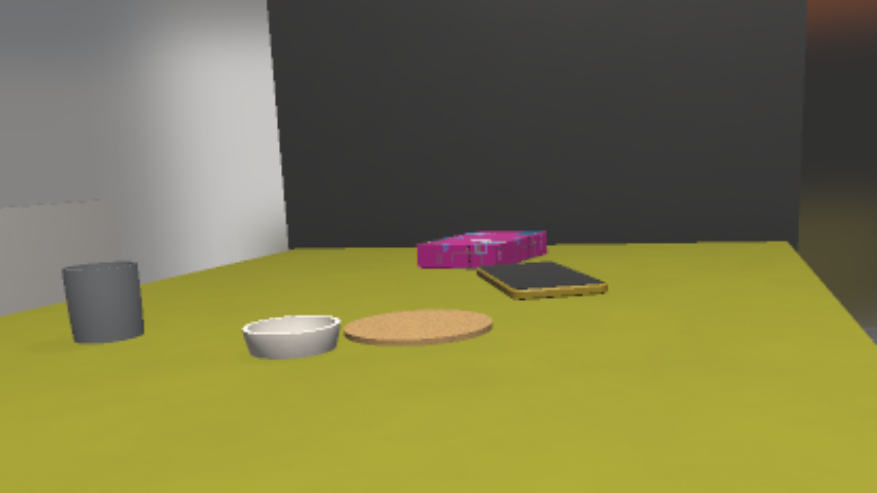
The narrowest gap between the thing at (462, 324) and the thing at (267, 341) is 0.3 in.
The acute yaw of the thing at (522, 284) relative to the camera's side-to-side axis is 82 degrees.
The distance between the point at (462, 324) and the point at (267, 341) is 4.9 in.
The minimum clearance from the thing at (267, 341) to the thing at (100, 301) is 4.0 in.
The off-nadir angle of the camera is 84 degrees.
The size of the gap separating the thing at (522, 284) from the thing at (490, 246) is 0.8 in.
